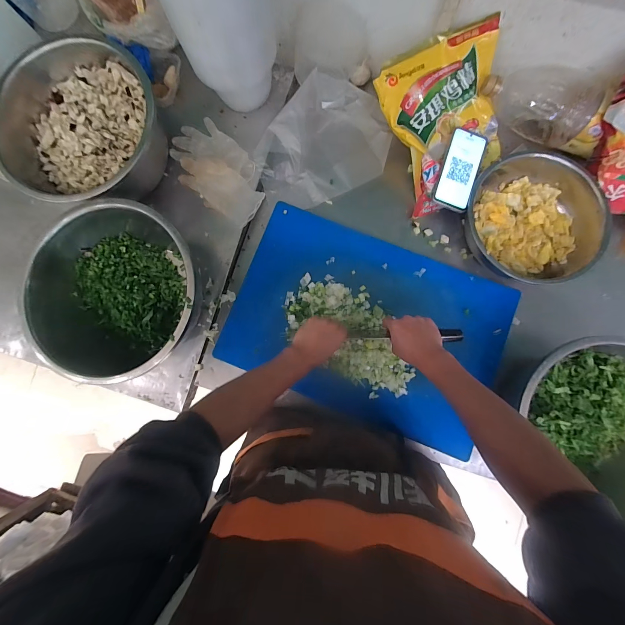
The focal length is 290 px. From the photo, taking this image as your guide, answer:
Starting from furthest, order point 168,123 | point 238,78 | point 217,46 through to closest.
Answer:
point 168,123
point 238,78
point 217,46

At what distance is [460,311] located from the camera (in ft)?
1.945

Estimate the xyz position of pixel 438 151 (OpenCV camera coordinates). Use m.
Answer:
(0.264, -0.335, 0.604)

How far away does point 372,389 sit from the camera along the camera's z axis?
1.878ft

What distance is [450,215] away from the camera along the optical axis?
632 mm

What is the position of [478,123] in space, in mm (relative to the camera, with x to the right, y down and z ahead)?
(343, -391, 597)

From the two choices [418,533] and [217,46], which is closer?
[418,533]

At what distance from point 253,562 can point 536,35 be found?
859 millimetres

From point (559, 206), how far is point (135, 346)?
944 millimetres

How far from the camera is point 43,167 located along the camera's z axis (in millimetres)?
604

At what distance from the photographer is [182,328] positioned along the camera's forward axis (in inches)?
18.62

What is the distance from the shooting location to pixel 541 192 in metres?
0.611

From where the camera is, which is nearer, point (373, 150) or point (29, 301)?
point (29, 301)

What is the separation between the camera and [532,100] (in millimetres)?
596

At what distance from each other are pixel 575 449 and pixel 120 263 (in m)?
0.928

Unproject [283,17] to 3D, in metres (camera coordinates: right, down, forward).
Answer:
(-0.063, -0.636, 0.623)

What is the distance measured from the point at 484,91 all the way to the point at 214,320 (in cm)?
71.4

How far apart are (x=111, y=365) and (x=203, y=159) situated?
1.496 feet

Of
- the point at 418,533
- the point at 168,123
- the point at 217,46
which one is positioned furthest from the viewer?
the point at 168,123

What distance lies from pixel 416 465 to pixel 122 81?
2.831 ft

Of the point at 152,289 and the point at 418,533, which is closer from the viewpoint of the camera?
the point at 418,533

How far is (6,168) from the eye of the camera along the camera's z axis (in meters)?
0.537

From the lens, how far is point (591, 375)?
1.713 feet
